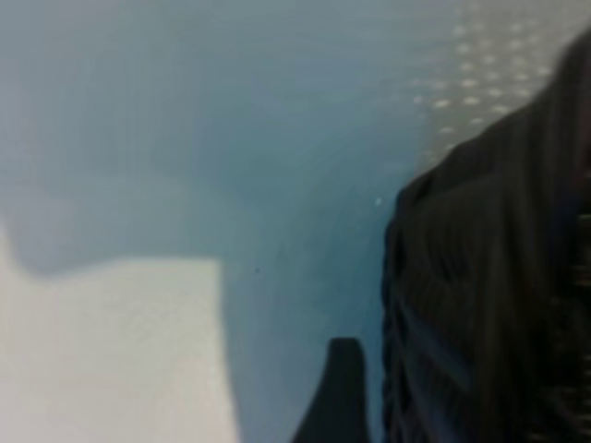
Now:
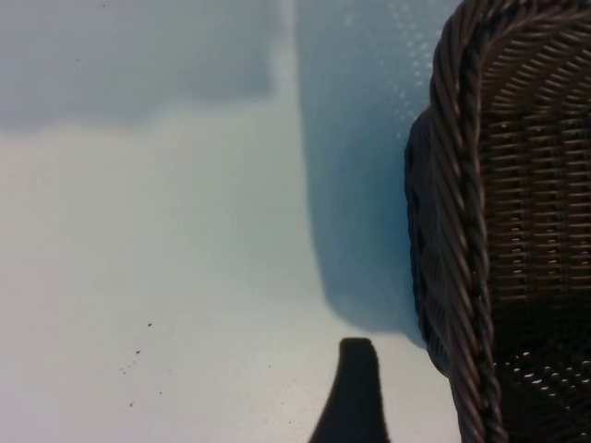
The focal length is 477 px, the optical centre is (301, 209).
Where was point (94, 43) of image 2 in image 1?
out of view
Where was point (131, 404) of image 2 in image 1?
out of view
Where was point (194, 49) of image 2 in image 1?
out of view
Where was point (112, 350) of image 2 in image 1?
out of view
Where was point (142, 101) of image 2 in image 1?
out of view
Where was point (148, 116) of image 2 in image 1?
out of view
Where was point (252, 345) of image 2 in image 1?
out of view
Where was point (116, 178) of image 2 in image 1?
out of view
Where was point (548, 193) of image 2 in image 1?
out of view
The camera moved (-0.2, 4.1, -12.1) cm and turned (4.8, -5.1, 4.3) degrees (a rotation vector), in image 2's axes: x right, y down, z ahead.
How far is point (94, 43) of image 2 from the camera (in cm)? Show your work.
In image 1: out of view, so can't triangulate
Depth ~ 29.5 cm
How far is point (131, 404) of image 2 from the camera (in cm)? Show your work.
In image 1: out of view, so can't triangulate
Depth ~ 30.8 cm
